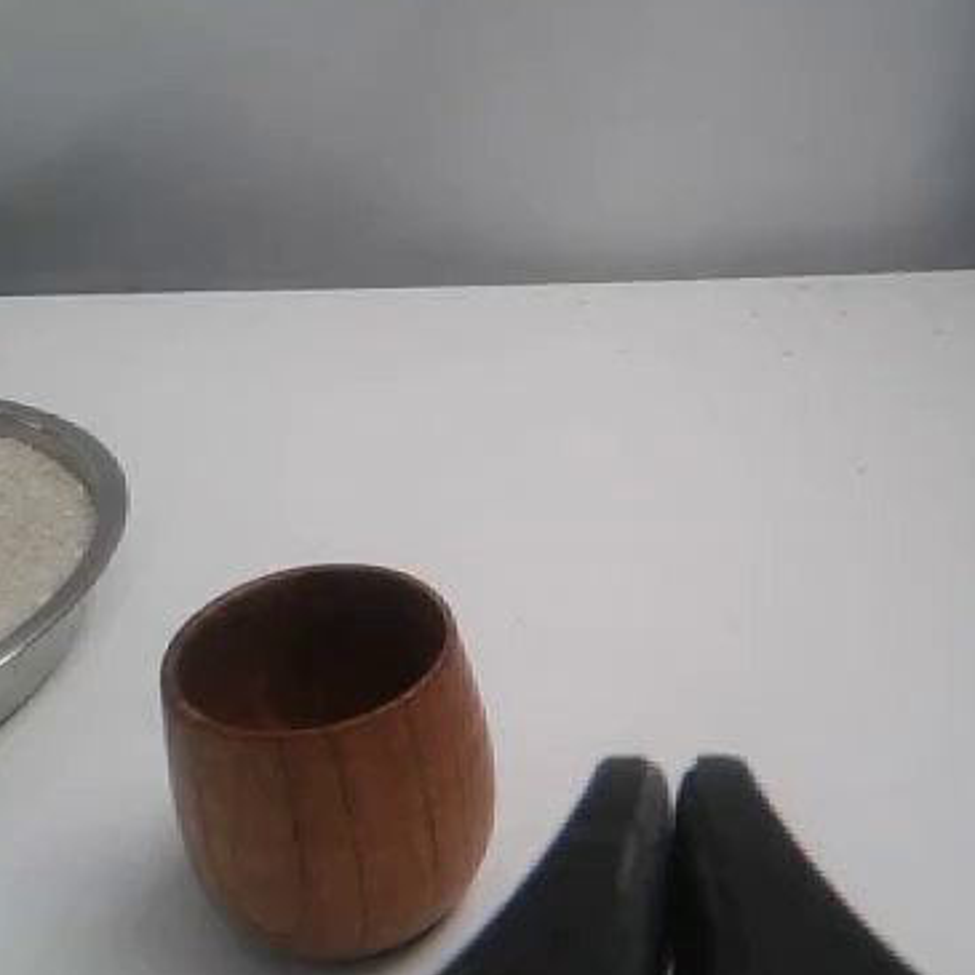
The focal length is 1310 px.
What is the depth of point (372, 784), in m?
0.288
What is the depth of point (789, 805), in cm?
37.4
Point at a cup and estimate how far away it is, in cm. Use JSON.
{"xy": [329, 759], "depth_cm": 28.2}
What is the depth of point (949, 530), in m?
0.494
